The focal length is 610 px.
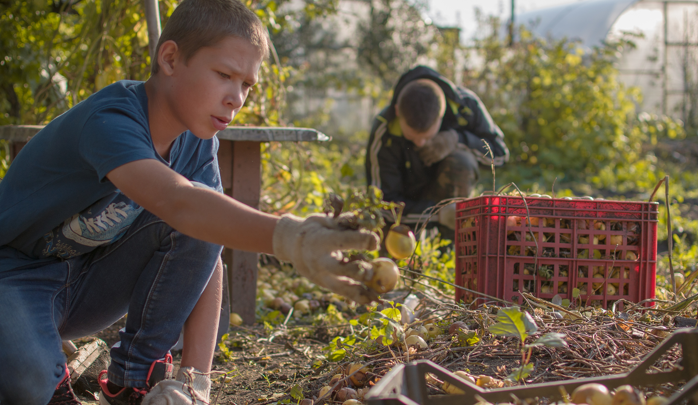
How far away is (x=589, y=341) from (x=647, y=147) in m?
7.06

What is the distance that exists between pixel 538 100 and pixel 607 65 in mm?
880

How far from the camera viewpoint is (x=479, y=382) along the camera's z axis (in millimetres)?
1518

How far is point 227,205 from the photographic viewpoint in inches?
45.0

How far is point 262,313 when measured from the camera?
3.00 meters

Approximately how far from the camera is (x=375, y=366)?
1.87 meters

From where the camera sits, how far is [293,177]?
401 cm

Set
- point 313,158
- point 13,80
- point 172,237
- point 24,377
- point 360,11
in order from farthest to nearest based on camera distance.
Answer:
point 360,11 → point 313,158 → point 13,80 → point 172,237 → point 24,377

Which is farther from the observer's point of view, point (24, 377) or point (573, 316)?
point (573, 316)

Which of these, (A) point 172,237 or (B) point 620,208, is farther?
(B) point 620,208

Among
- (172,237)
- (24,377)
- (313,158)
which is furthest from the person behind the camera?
(313,158)

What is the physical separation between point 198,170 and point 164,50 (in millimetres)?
363

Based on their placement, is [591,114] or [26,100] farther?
[591,114]

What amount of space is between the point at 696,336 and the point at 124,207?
1.35 meters

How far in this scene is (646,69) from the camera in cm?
990

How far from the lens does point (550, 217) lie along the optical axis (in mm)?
2048

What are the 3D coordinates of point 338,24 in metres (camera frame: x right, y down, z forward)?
(-0.19, -3.25, 11.16)

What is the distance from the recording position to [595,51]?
7.82 metres

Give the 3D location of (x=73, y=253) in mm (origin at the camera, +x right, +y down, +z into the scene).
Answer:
(-735, 137, 1612)

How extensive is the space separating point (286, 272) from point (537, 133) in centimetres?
520

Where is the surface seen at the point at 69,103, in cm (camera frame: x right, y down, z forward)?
(-146, -51, 316)

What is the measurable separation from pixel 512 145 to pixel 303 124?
2.73 meters

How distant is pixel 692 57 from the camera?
32.3 ft
